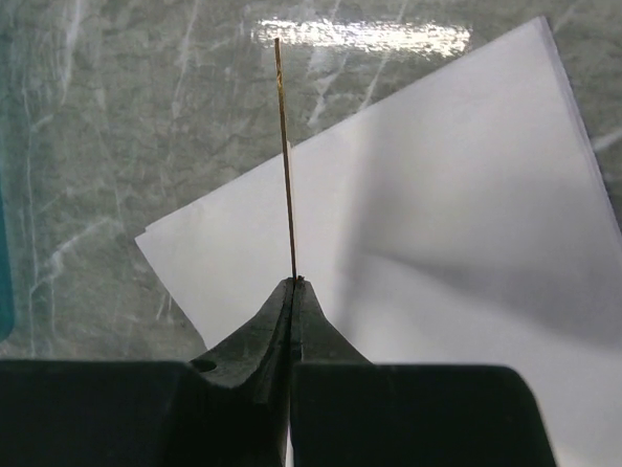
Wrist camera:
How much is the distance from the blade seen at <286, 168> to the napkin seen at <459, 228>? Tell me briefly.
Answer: Around 7.5 cm.
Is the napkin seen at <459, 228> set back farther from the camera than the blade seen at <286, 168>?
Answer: no
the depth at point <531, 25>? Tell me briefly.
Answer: Maybe 12.1 cm.
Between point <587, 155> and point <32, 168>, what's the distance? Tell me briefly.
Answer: Around 30.9 cm, point to point.
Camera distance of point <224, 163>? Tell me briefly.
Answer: Looks like 19.3 cm.
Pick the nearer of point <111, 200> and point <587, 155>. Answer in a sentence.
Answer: I'd say point <587, 155>.
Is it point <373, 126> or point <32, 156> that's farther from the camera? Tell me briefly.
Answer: Point <32, 156>, by depth.
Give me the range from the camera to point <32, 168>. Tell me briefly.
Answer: Depth: 27.2 cm.
